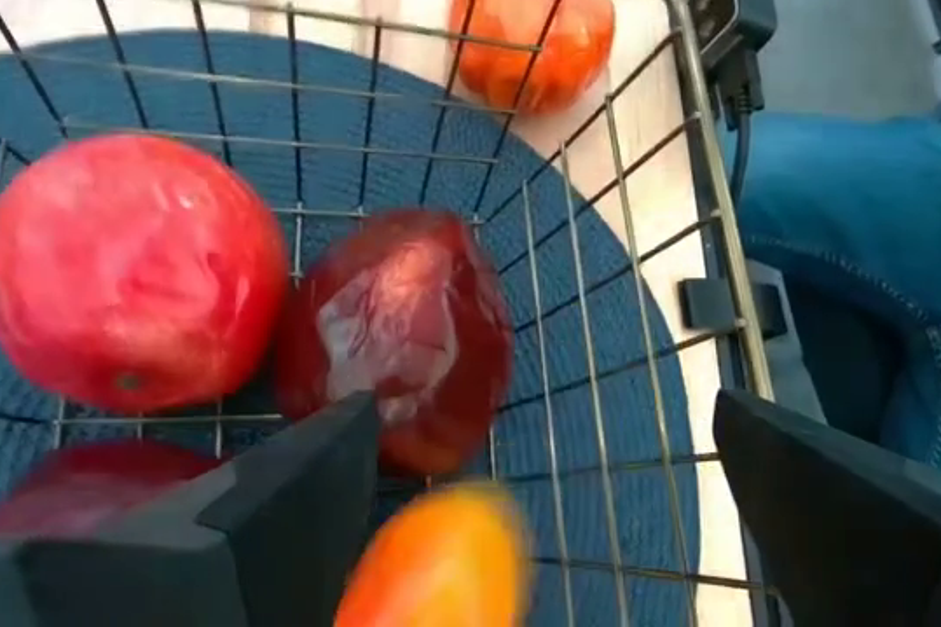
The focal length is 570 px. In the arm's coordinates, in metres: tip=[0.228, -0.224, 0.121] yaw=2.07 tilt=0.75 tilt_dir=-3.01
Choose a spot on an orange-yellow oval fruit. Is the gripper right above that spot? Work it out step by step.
Orange-yellow oval fruit: pixel (442, 573)
Going straight down, the gripper lands at: (458, 451)
Gap right in the picture ≈ -0.005 m
Gap up in the picture ≈ -0.032 m
Picture right, in the arm's axes = (cos(yaw), sin(yaw)) = (cos(2.07), sin(2.07)) = (-0.479, 0.878)
Picture up, in the arm's axes = (-sin(yaw), cos(yaw)) = (-0.878, -0.479)
Move = gap right × picture right + gap up × picture up = -0.005 × (-0.479, 0.878) + (-0.032) × (-0.878, -0.479) = (0.030, 0.011) m
Goal = tip + move = (0.228, -0.224) + (0.030, 0.011) = (0.258, -0.213) m
Length of the move = √(0.030² + 0.011²) = 0.032 m
Lined up (within 0.02 m)? 0.032 ≥ 0.02, so no
